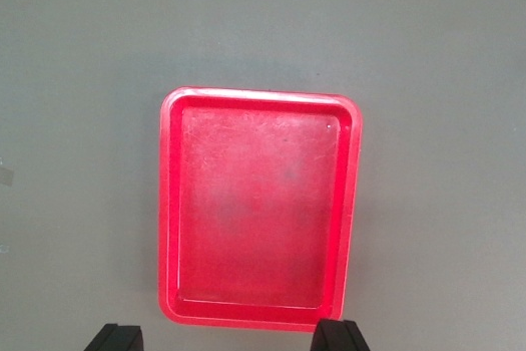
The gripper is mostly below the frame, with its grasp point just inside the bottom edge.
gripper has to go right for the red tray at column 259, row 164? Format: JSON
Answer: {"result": true}
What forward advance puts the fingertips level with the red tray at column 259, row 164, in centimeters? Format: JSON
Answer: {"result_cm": 39.2}
